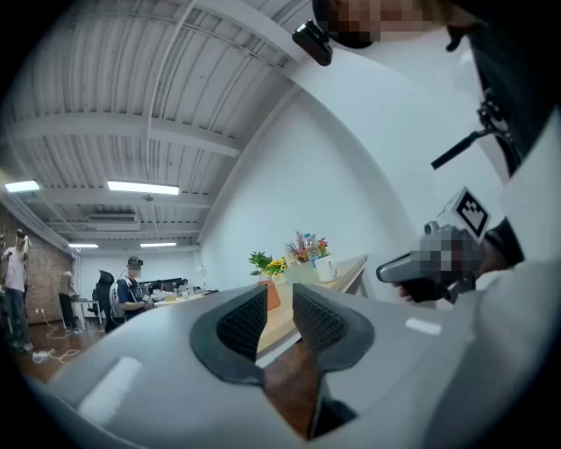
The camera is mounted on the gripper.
Pixel column 207, row 178: more than 2 meters from the lens or not? Answer in JSON.
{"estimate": true}

Pixel column 268, row 141: more than 0.71 meters from the lens or not? Answer in JSON.
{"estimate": true}

Pixel column 248, row 247: more than 1 meter from the lens or not? Answer in JSON.
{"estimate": true}

Pixel column 235, row 203: more than 1 meter from the lens or not? Answer in JSON.
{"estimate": true}

Pixel column 283, row 185: more than 0.85 meters from the lens or not? Answer in JSON.
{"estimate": true}

Pixel column 289, row 344: more than 0.13 meters from the lens or not? Answer in JSON.
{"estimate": true}

How far away does pixel column 174, row 167 sit from the point where this was shot? [meters] Answer in JSON.
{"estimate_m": 2.07}

